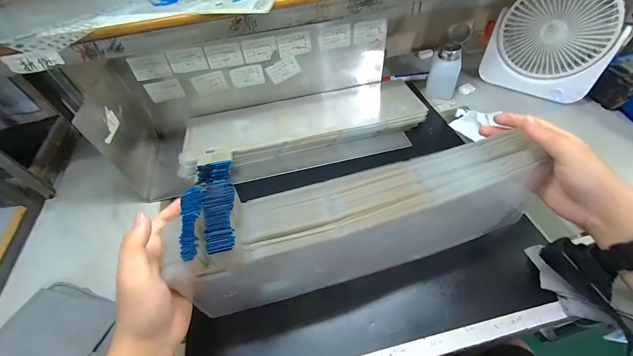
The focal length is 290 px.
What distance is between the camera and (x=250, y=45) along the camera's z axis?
19.80 inches

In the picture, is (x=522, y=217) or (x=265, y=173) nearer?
(x=522, y=217)

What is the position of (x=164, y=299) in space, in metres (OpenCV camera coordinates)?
(-0.139, 0.111, 0.262)

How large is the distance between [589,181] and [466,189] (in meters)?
0.115

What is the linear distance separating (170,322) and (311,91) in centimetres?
46.5

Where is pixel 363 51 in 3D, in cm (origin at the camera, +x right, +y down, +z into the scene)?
(9.0, -24.2, 55.1)

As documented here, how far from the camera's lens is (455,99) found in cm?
61.2

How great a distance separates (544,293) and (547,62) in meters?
0.449

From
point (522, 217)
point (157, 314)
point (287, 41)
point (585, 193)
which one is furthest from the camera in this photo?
point (287, 41)

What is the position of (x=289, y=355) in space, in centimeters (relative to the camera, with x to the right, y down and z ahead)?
(-3.1, 20.6, 33.5)

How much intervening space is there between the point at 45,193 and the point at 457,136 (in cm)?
75.4

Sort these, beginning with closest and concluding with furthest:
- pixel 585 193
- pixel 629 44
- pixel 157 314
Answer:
pixel 157 314 → pixel 585 193 → pixel 629 44

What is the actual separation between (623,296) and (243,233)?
1.428 feet

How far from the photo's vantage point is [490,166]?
32.0cm

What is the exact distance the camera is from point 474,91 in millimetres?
615

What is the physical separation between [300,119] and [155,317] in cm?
43.8

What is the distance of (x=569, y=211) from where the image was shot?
1.056ft

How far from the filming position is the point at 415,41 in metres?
0.780

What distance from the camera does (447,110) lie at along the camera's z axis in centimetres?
59.8

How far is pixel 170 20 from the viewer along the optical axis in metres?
0.350

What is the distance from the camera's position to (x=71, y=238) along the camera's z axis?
0.452m

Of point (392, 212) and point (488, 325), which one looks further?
point (488, 325)
